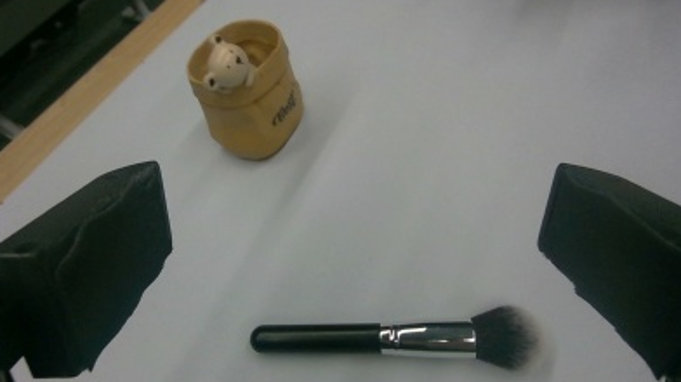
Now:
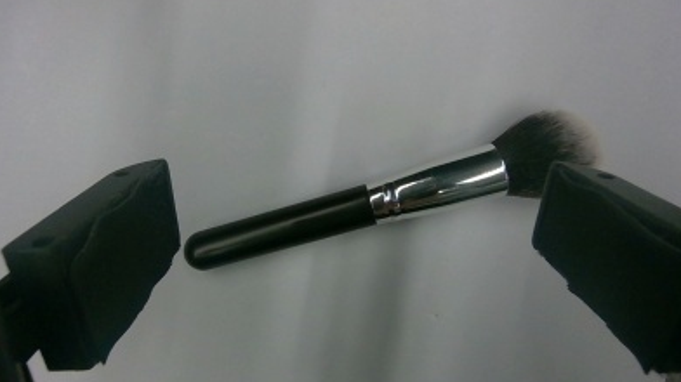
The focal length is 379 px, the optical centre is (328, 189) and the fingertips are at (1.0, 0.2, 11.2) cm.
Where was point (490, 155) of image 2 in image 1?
[468, 325]
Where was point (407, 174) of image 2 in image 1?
[409, 323]
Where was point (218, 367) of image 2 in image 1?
out of view
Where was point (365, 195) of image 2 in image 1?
[377, 329]
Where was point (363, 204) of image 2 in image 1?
[374, 334]
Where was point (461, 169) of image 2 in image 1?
[445, 329]
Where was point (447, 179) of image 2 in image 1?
[435, 334]
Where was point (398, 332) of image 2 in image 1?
out of view
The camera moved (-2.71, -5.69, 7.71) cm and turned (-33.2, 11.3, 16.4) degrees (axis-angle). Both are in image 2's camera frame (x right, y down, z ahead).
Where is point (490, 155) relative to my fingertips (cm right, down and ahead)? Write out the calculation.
Match in image 1: (468, 325)
Lens distortion: small
With the camera's turn undone = (468, 325) rotated by (33.2, -11.3, -16.4) degrees = (386, 67)
Disparity in x = 386 - 490 = -104 px
Pixels from centre = 386 - 328 = 58 px
Depth = (focal length * move right - pixels from centre * move ahead) / disparity = (379 * (-2.71) - 58 * 7.71) / (-104) = (-1027.09 - 447.18) / (-104) = -1474.27 / (-104) = 14.2 cm
Right of the camera = (x - centre x) * depth / focal length = (490 - 328) * 14.2 / 379 = 6.1 cm
Down from the camera = (y - centre y) * depth / focal length = (155 - 189) * 14.2 / 379 = -1.3 cm
From the fingertips = (right, down, depth) - fingertips = (6.1, -1.3, 14.2) - (1.0, 0.2, 11.2) = (5.1, -1.5, 3.0) cm
Is that point where the fingertips would close? no
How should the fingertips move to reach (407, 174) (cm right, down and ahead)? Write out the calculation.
Match in image 1: (409, 323)
Lens distortion: small
With the camera's turn undone = (409, 323) rotated by (33.2, -11.3, -16.4) degrees = (333, 82)
Disparity in y = 82 - 174 = -92 px
Pixels from centre = 82 - 189 = -107 px
Depth = (focal length * move down - pixels from centre * move ahead) / disparity = (379 * (-5.69) - (-107) * 7.71) / (-92) = (-2156.51 - (-824.97)) / (-92) = -1331.54 / (-92) = 14.5 cm
Right of the camera = (x - centre x) * depth / focal length = (407 - 328) * 14.5 / 379 = 3.0 cm
Down from the camera = (y - centre y) * depth / focal length = (174 - 189) * 14.5 / 379 = -0.6 cm
From the fingertips = (right, down, depth) - fingertips = (3.0, -0.6, 14.5) - (1.0, 0.2, 11.2) = (2.0, -0.8, 3.3) cm
Is that point where the fingertips would close? no
